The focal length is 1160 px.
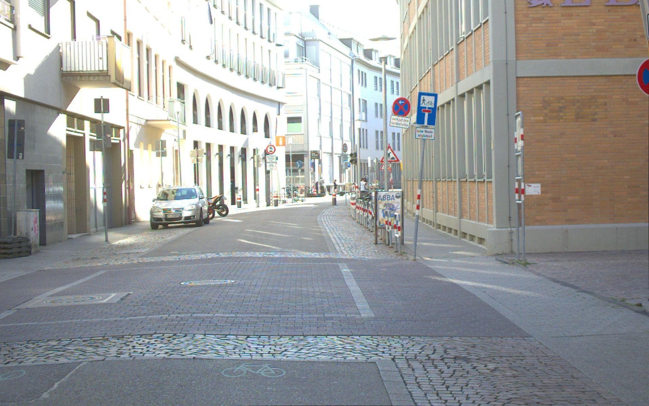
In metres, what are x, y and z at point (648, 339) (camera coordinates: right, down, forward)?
(3.11, 1.33, 11.05)

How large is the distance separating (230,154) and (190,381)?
220ft

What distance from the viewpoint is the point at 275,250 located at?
24.9 meters

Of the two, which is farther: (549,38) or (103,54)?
(103,54)

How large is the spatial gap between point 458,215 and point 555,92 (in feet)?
26.0

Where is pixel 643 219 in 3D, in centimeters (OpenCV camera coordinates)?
(627, 40, 2259)

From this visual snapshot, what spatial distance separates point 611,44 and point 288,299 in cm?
1087

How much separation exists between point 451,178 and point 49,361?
2225cm

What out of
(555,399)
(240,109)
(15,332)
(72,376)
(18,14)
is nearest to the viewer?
(555,399)

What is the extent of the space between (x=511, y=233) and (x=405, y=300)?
8.08 m

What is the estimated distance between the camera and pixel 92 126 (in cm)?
3484

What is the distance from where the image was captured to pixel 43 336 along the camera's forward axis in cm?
1173

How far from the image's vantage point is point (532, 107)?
2253 centimetres

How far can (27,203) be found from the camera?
26634mm

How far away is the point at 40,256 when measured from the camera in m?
25.7

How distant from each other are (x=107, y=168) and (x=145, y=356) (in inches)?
1165

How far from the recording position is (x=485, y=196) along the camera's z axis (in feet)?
83.8

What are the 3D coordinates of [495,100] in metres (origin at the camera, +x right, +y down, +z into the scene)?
(3.56, -2.00, 23.80)

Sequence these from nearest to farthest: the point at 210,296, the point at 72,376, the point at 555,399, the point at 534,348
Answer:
the point at 555,399, the point at 72,376, the point at 534,348, the point at 210,296

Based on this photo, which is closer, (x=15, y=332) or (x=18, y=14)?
(x=15, y=332)

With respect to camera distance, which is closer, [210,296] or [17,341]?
[17,341]

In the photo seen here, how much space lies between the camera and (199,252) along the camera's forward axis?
24644 millimetres

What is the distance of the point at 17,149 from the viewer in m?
26.0
